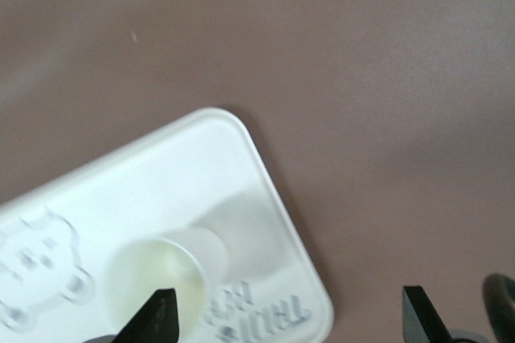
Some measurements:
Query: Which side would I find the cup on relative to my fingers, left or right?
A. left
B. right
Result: A. left
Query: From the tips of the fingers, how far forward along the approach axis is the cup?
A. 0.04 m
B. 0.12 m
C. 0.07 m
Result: B. 0.12 m
